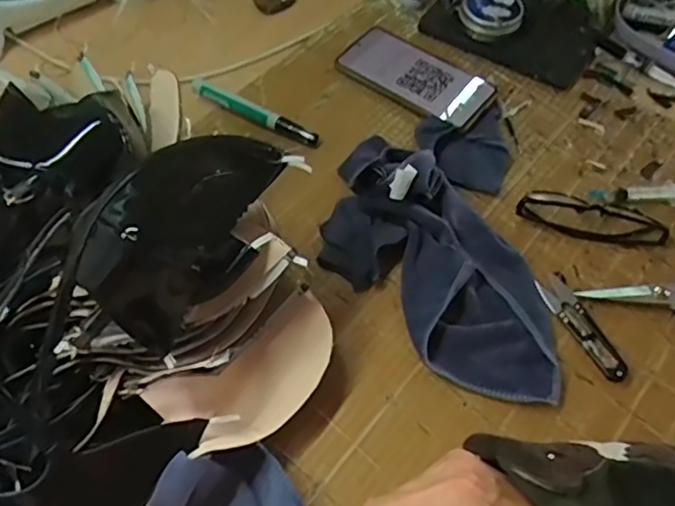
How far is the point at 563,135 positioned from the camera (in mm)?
609

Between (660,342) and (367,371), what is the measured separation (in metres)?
0.243

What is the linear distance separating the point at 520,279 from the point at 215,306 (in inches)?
10.25

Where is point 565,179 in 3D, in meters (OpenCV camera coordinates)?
(0.220, -0.071, 0.578)

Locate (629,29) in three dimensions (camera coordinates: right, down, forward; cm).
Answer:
(33.0, -25.3, 67.9)

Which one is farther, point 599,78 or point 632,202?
point 599,78

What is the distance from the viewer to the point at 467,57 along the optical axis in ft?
2.171

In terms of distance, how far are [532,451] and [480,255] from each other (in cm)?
23.1

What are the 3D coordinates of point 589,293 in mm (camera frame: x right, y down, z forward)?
(216, 35, 514)

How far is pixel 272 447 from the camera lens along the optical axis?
441mm

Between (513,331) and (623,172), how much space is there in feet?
0.742

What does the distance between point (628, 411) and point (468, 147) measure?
27.5cm

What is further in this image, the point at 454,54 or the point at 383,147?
the point at 454,54

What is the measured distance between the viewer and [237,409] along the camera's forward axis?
0.437 m

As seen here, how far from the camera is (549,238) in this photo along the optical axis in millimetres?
543

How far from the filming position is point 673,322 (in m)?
0.503

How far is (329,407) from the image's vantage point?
45.7 cm

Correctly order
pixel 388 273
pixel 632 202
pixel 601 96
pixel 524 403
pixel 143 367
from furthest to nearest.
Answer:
pixel 601 96 → pixel 632 202 → pixel 388 273 → pixel 524 403 → pixel 143 367

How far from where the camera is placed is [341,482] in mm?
431

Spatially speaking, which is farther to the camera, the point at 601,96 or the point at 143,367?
the point at 601,96

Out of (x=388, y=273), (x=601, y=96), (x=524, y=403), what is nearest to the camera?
(x=524, y=403)

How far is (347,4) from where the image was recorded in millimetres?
706

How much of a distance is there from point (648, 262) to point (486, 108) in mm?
211
